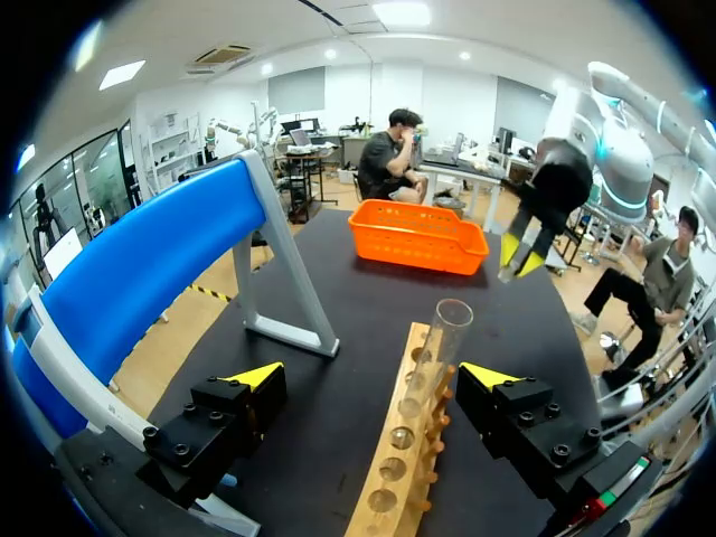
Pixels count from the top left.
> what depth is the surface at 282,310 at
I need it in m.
approximately 0.397 metres
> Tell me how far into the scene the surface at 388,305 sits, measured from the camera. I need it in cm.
approximately 41.3 centimetres
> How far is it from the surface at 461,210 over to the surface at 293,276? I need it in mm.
approximately 2379 millimetres
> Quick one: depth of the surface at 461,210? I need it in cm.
approximately 226.8 centimetres
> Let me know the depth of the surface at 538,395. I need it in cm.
approximately 6.8 centimetres
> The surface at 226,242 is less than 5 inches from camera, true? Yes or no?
no
